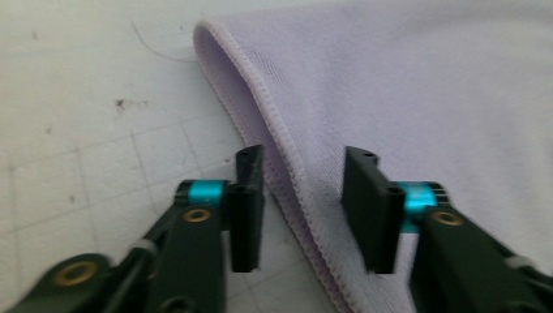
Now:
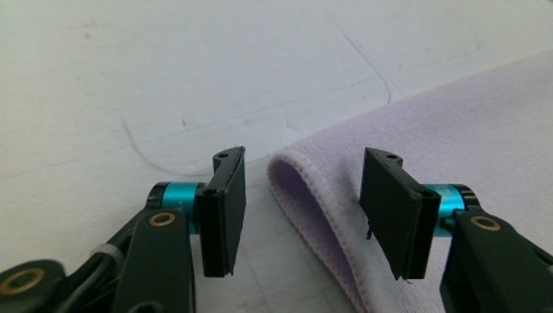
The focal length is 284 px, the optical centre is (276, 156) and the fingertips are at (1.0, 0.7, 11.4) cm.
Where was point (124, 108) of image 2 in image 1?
[133, 15]
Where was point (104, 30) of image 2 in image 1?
out of view
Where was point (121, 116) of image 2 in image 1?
[131, 20]
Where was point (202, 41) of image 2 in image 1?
out of view
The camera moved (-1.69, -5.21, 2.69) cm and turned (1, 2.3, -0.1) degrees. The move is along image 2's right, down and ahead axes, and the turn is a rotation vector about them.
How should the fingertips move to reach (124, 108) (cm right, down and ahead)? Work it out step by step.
Same point in image 1: (133, 15)
Lens distortion: small
Corrected for the turn = (133, 15) rotated by (-1, -2.3, 0.1) degrees = (120, 18)
Disparity in y = 18 - 108 = -90 px
Pixels from centre = 18 - 156 = -138 px
Depth = (focal length * move down - pixels from centre * move ahead) / disparity = (284 * (-5.21) - (-138) * 2.69) / (-90) = (-1479.64 - (-371.22)) / (-90) = -1108.42 / (-90) = 12.3 cm
Right of the camera = (x - centre x) * depth / focal length = (124 - 276) * 12.3 / 284 = -6.6 cm
Down from the camera = (y - centre y) * depth / focal length = (108 - 156) * 12.3 / 284 = -2.1 cm
From the fingertips = (right, down, depth) - fingertips = (-6.6, -2.1, 12.3) - (1.0, 0.7, 11.4) = (-7.6, -2.8, 0.9) cm
Between the fingers? no
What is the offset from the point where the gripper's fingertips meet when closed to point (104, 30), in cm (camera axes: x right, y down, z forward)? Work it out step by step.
Same point in image 1: out of view, so can't triangulate
Depth ~ 14.4 cm
Right of the camera = (x - centre x) * depth / focal length = (104 - 276) * 14.4 / 284 = -8.7 cm
Down from the camera = (y - centre y) * depth / focal length = (30 - 156) * 14.4 / 284 = -6.4 cm
From the fingertips = (right, down, depth) - fingertips = (-8.7, -6.4, 14.4) - (1.0, 0.7, 11.4) = (-9.7, -7.1, 3.0) cm
Between the fingers? no
